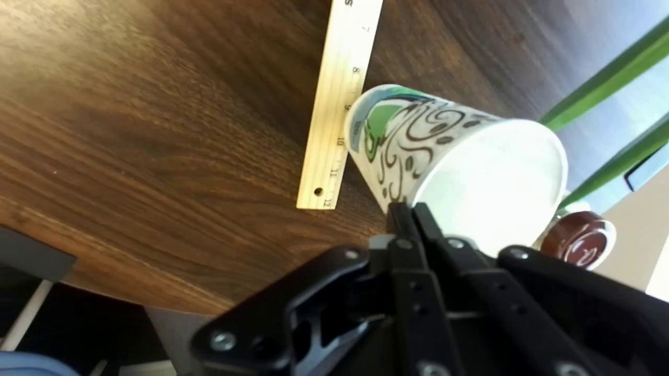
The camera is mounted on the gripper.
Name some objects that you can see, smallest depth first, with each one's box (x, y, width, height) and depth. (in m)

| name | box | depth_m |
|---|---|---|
| white paper cup | [344, 85, 224, 172] | 0.183 |
| wooden ruler | [296, 0, 87, 209] | 0.240 |

